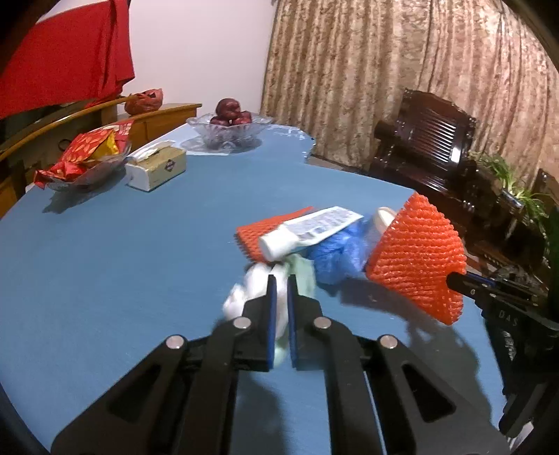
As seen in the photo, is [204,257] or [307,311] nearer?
[307,311]

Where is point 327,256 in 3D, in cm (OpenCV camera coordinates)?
(4.9, 2.9, 22.6)

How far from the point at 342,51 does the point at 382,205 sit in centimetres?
211.4

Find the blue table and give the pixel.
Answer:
[122, 262]

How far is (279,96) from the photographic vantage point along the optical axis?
2.154m

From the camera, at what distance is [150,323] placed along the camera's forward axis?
175mm

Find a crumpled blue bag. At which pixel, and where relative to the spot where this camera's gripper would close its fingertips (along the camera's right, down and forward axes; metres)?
(339, 255), offset (0.061, -0.008, 0.089)

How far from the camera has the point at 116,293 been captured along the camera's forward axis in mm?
191

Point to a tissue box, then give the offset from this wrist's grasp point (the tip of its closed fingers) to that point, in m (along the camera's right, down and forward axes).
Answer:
(157, 168), offset (-0.245, -0.156, 0.234)

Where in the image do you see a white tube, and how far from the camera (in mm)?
[307, 227], 240 mm

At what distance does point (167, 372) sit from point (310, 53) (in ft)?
8.366

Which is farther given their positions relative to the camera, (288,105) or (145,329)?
(288,105)

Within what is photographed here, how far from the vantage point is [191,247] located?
0.271 m

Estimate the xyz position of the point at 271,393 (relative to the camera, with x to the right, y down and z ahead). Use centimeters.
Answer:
(-0.8, 13.8, 14.2)

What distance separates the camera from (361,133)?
1922mm

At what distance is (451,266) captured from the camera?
0.545 feet

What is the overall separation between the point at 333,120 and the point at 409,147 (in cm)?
88.0

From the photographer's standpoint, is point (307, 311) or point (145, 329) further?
point (145, 329)

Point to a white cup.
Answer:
(383,218)

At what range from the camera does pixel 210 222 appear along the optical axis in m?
0.318

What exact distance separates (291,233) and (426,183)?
4.257 feet

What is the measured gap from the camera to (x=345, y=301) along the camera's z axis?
0.228m
